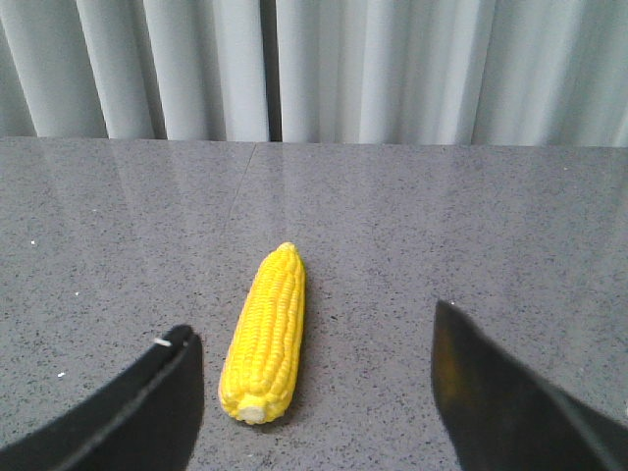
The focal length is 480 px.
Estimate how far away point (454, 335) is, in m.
0.102
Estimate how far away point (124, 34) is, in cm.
66.5
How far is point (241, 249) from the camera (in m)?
0.495
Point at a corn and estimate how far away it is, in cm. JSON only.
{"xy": [258, 378], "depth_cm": 30.4}
